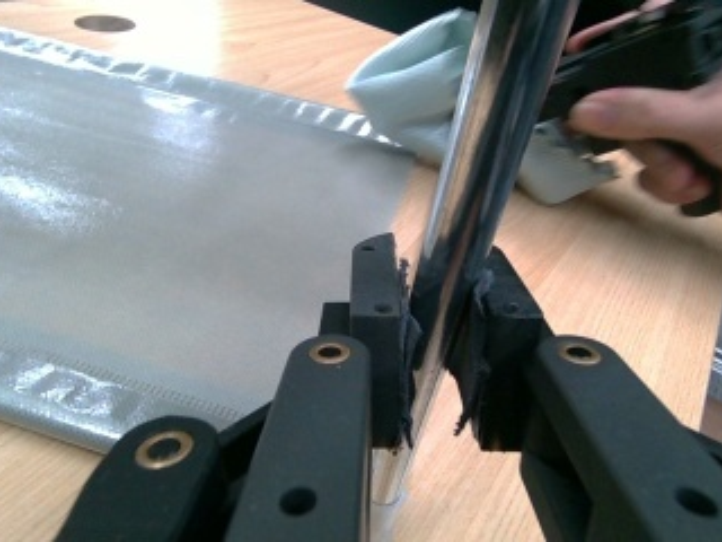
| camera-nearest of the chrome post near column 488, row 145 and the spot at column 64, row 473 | the chrome post near column 488, row 145 |
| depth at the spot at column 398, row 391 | 0.084 meters |
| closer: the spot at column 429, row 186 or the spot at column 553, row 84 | the spot at column 553, row 84 |
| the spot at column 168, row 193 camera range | 0.257 meters |
